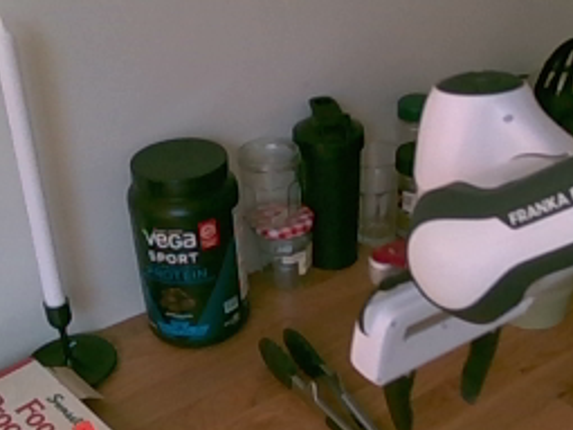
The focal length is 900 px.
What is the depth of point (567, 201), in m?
0.528
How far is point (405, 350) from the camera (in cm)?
76.2
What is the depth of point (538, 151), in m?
0.652
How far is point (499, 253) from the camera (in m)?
0.569
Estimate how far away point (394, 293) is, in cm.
74.2
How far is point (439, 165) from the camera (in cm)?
69.2
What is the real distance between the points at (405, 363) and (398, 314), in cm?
5.9
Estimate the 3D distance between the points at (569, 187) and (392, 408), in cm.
37.1
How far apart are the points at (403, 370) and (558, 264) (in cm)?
26.1
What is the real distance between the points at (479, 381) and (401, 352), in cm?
14.7
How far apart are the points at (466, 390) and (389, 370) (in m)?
0.157
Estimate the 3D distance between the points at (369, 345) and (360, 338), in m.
0.012
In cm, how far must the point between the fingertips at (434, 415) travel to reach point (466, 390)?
4.2
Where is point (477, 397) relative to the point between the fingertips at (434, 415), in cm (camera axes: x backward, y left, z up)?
-1.0, -4.3, 1.6
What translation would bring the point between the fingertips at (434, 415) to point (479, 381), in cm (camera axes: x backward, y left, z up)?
0.1, -4.4, 3.3
